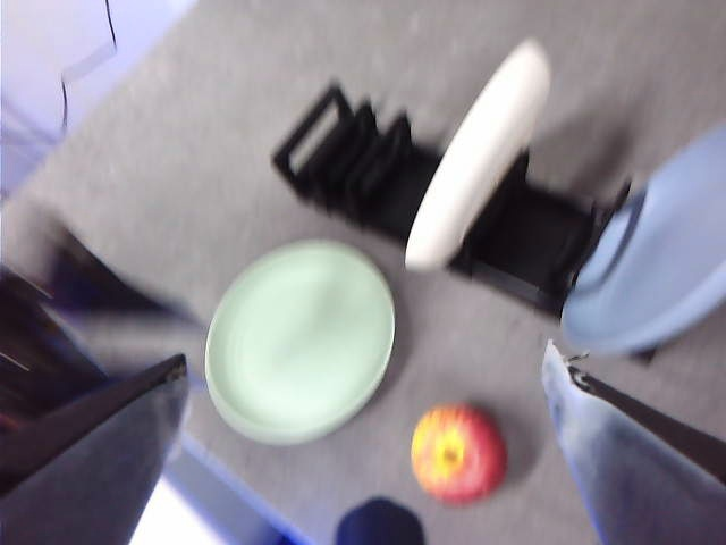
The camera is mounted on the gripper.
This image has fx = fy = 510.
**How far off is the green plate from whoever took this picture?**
Somewhere near 51.8 cm.

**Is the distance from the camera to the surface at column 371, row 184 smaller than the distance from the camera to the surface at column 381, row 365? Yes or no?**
No

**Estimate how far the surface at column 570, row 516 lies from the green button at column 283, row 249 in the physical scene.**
I don't see a green button.

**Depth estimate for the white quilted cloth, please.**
I don't see any white quilted cloth in this image.

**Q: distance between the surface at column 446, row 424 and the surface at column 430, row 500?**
8.5 cm or so.

